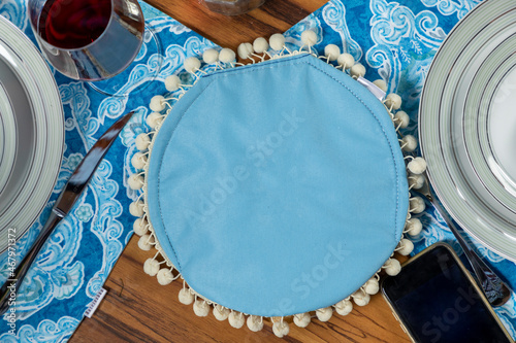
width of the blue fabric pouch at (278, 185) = 230 millimetres.
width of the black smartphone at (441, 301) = 81 millimetres.
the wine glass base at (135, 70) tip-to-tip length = 70 millimetres.
